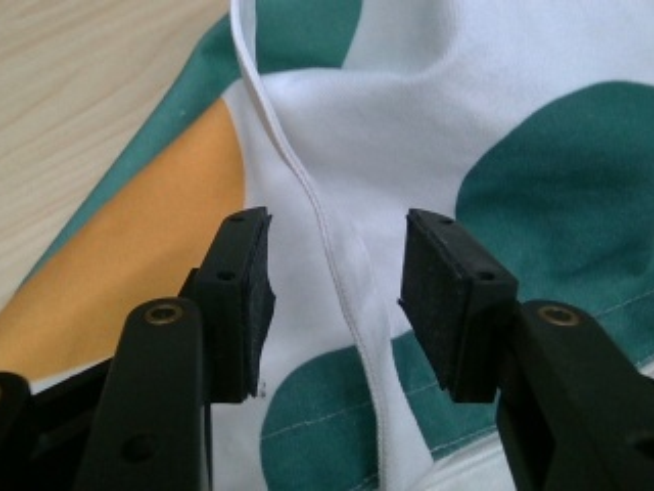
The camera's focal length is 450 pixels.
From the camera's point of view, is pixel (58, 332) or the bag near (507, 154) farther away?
the bag near (507, 154)
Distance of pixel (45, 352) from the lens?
Around 0.120 m.
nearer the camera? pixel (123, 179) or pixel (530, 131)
Pixel (530, 131) is closer.
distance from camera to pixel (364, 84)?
About 0.138 m.
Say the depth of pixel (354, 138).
I'd estimate 0.148 m.
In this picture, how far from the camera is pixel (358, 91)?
0.138 m or so.
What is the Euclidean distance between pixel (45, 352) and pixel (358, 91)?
I get 0.119 m.
